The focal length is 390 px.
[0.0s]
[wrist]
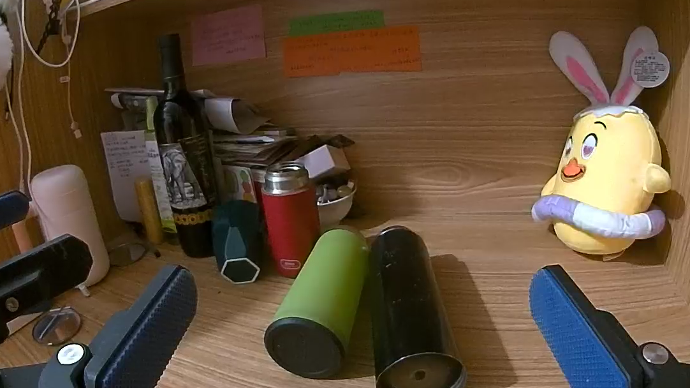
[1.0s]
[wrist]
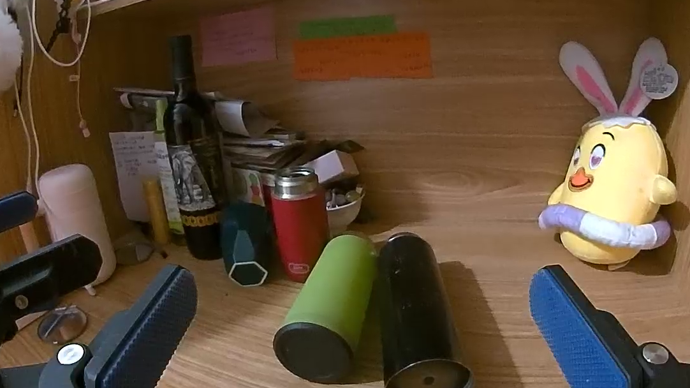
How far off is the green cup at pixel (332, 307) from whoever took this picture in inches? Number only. 11.9
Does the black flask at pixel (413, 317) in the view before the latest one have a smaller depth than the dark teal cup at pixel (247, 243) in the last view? Yes.
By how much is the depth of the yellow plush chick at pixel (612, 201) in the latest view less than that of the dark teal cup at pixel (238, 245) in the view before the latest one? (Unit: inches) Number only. 2.7
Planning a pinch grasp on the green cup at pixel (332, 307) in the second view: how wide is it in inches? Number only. 2.4
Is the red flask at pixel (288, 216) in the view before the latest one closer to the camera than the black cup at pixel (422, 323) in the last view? No.
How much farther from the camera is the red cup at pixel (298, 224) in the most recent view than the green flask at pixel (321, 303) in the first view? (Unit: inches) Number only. 4.7
